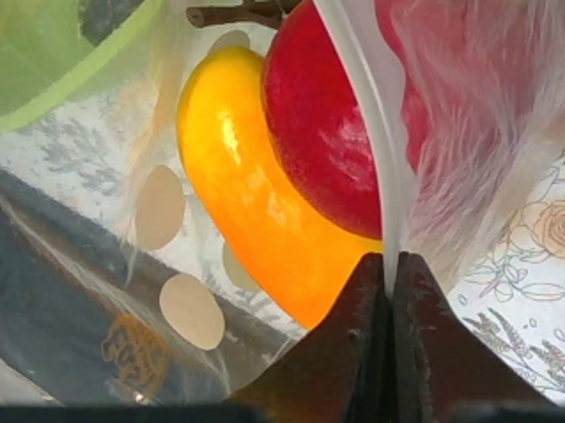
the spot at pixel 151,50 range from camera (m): 0.230
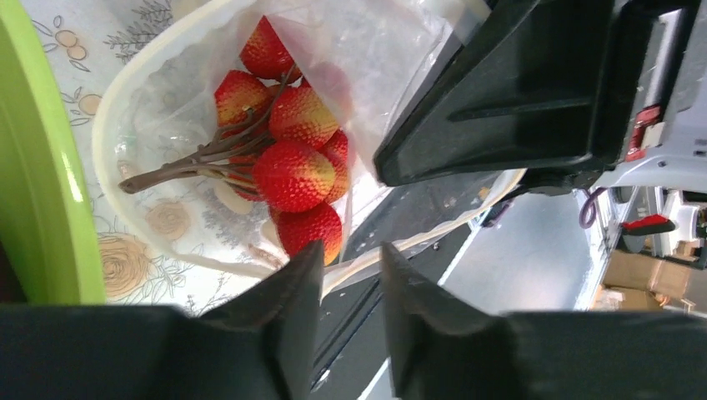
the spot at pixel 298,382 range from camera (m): 0.084
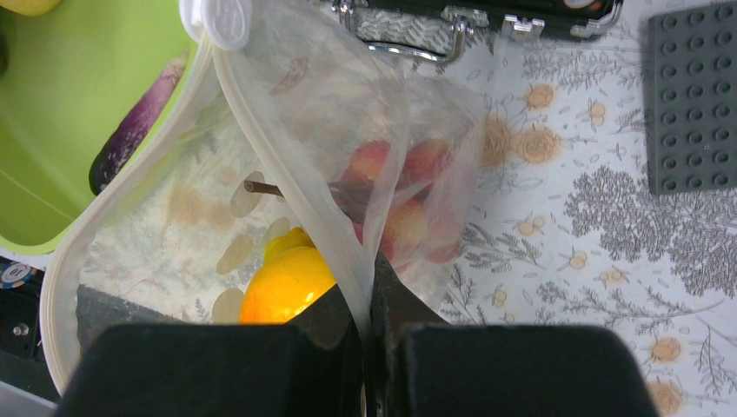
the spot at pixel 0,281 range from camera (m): 0.417
